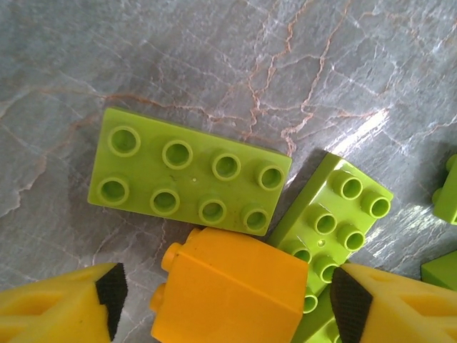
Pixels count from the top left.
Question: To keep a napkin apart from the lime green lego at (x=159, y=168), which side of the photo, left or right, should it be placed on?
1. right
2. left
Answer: 1. right

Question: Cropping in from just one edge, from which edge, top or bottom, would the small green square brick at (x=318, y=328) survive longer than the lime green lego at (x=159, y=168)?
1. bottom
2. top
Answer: 2. top

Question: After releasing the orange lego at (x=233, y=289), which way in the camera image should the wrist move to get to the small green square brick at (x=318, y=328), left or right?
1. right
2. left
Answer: 1. right

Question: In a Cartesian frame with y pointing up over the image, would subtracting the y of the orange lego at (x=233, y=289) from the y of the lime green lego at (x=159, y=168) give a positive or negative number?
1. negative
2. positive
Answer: 2. positive

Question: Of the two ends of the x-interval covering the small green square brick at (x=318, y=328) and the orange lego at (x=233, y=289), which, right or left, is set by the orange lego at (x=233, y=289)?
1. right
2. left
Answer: 2. left

